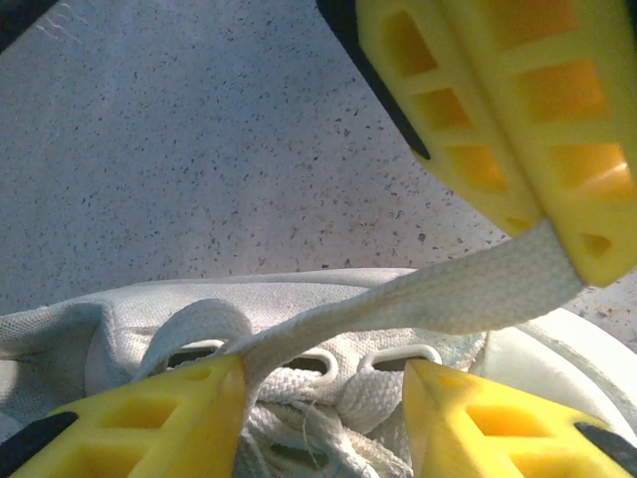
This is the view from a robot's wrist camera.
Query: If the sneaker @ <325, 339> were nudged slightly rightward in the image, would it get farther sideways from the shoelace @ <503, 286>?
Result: no
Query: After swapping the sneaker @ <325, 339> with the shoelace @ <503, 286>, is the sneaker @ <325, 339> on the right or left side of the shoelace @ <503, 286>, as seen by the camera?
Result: right
